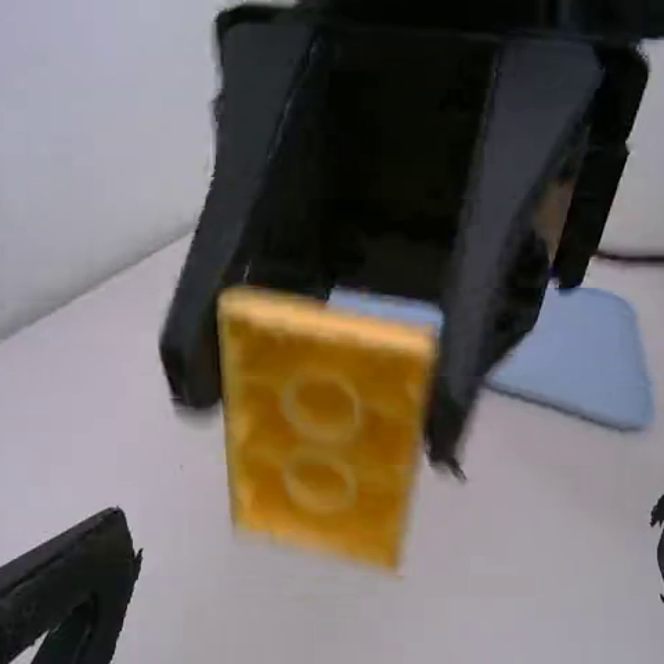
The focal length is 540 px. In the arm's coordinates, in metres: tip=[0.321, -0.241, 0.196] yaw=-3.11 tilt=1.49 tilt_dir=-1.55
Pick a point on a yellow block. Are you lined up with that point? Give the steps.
Yellow block: at (324, 436)
Going straight down, the gripper lands at: (396, 533)
Offset right in the picture ~ -0.013 m
Offset up in the picture ~ -0.006 m, after correcting for the viewing angle (in raw pixels, the point is above the landing spot)
Picture right, in the arm's axes = (cos(yaw), sin(yaw)) = (cos(-3.11), sin(-3.11)) = (-1.000, -0.032)
Picture up, in the arm's axes = (-sin(yaw), cos(yaw)) = (0.032, -1.000)
Move = offset right * picture right + offset up * picture up = -0.013 * (-1.000, -0.032) + (-0.006) * (0.032, -1.000) = (0.013, 0.006) m
New position = tip + move = (0.321, -0.241) + (0.013, 0.006) = (0.334, -0.235) m
Distance to move = sqrt(0.013**2 + 0.006**2) = 0.014 m
Lined up (within 0.02 m)? 0.014 < 0.02, so yes
